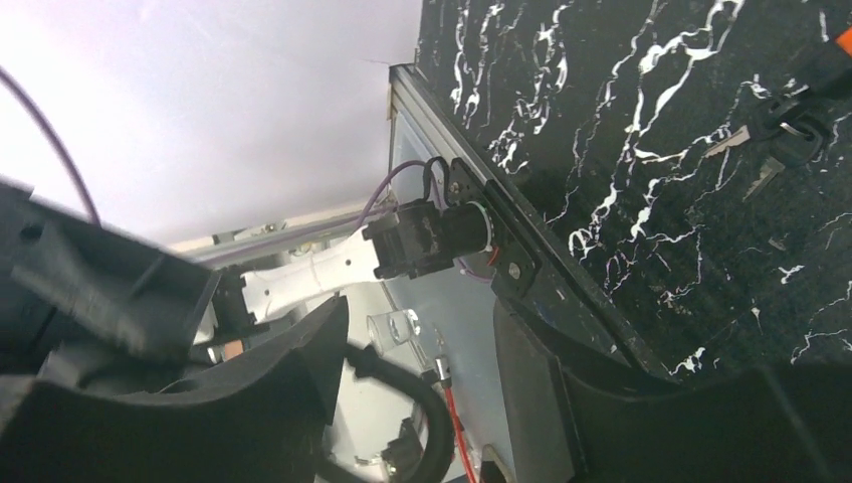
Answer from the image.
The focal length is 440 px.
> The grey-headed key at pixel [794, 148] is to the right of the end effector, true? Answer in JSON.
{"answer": true}
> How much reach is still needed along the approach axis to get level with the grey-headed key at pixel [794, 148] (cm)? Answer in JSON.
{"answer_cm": 10}
